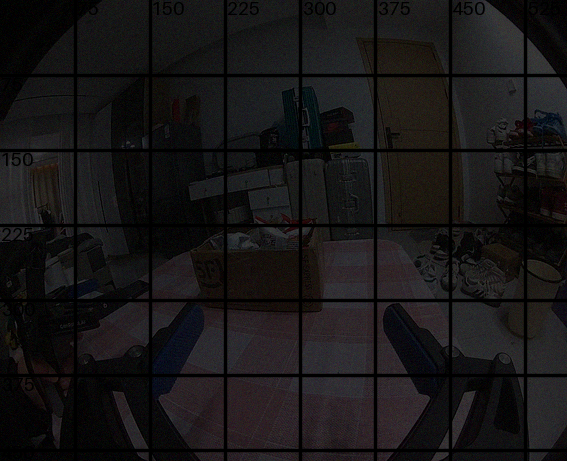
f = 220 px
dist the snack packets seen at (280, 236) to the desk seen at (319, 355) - 0.5 feet
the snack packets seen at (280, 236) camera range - 0.9 feet
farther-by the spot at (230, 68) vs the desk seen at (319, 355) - 5.3 feet
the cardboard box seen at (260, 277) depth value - 1.0 feet
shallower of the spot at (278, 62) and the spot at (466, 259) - the spot at (466, 259)
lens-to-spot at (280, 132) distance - 5.7 feet
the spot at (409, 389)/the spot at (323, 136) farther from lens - the spot at (323, 136)
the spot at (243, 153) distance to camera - 7.0 feet
